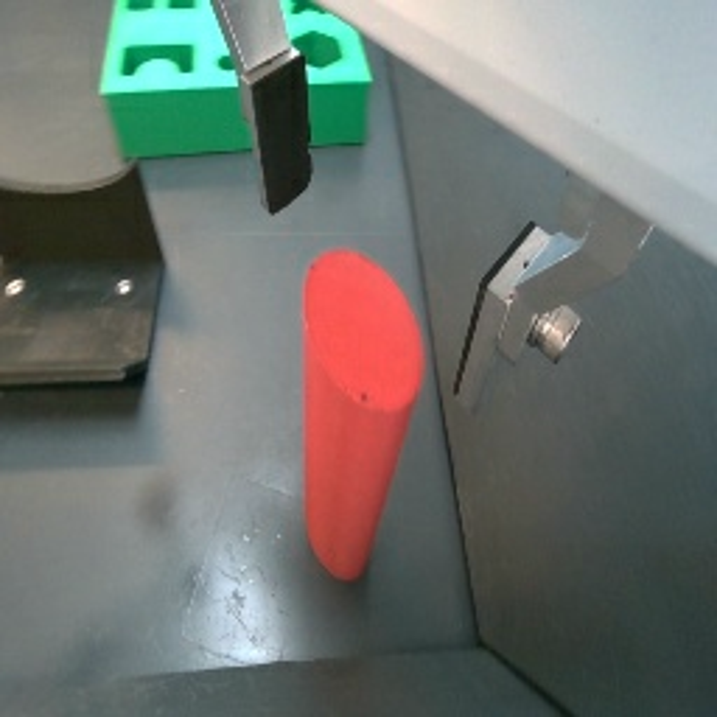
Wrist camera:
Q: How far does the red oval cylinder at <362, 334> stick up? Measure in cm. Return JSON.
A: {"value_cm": 15.2}
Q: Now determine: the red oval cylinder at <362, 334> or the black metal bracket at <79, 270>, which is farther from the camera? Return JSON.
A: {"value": "black metal bracket"}
